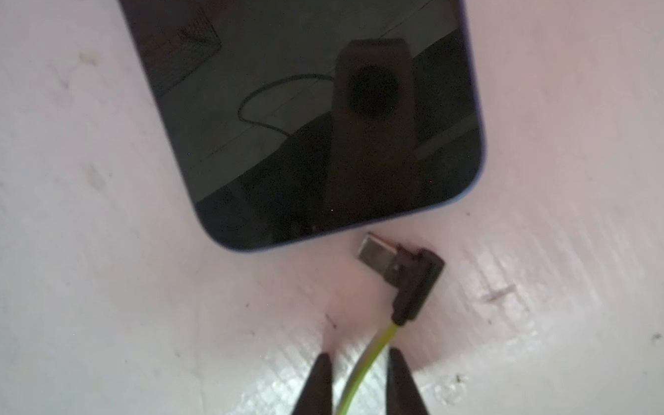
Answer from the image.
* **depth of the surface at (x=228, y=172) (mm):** 84
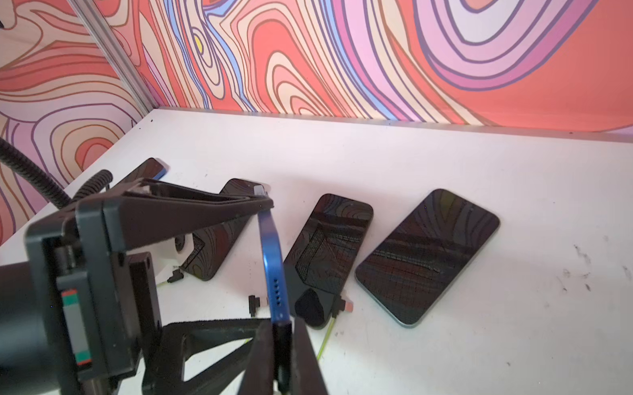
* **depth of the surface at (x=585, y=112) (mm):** 376
